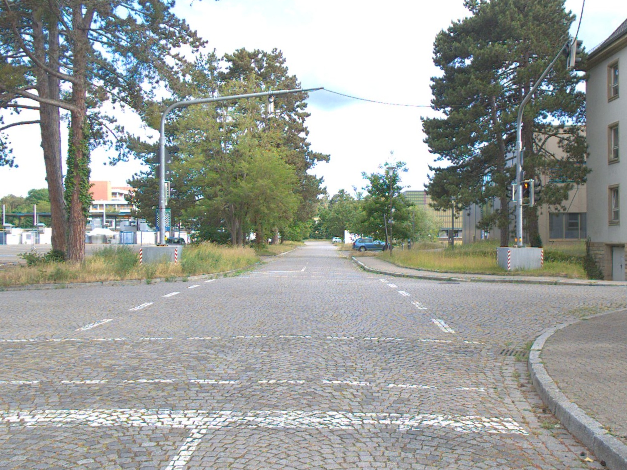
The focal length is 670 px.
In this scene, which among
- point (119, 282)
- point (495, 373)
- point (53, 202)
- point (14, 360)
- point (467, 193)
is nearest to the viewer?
point (495, 373)

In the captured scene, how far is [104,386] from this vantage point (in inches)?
276

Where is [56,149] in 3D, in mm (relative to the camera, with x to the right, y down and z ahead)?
(-10301, -3242, 27163)

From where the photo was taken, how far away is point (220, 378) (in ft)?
24.2

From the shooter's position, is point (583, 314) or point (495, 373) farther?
point (583, 314)

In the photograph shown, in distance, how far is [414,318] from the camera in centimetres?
1229

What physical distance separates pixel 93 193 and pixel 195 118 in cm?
3015

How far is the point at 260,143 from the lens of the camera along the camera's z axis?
60.7 m

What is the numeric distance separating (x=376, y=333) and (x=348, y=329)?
533 mm

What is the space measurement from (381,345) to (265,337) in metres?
1.77

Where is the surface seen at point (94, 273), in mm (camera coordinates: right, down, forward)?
(-7449, 1251, 23090)

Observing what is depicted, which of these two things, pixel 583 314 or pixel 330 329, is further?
pixel 583 314

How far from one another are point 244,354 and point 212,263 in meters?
19.0

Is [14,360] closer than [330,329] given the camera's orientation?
Yes

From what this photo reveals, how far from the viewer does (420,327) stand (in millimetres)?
11234

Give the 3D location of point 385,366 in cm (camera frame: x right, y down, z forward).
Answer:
(86, 150, 799)

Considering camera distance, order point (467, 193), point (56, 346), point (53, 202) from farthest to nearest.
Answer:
1. point (467, 193)
2. point (53, 202)
3. point (56, 346)

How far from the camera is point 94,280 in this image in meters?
22.0

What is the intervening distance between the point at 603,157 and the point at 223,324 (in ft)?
115

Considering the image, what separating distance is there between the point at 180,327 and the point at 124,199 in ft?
178

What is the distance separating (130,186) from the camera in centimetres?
6204

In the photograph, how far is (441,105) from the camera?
4388 cm

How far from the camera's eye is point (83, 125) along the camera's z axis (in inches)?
1011
